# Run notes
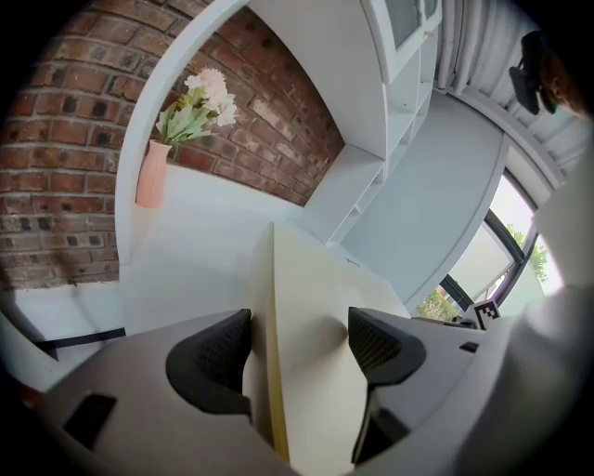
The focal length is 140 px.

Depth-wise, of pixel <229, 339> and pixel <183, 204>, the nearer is pixel <229, 339>.
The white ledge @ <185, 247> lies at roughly 23.3cm from the camera.
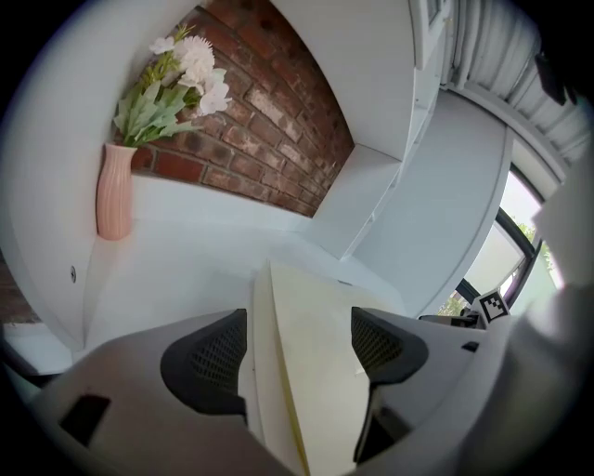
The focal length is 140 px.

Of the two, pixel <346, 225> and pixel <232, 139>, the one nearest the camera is pixel <232, 139>.
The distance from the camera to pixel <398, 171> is 48.6cm.
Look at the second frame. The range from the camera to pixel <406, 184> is 89.0cm.
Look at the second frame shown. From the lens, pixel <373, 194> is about 53.6cm away.
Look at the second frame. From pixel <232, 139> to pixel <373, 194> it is 54.5cm.
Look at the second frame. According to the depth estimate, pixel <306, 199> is 71.3cm from the camera.
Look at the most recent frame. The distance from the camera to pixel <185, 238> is 23.4cm.
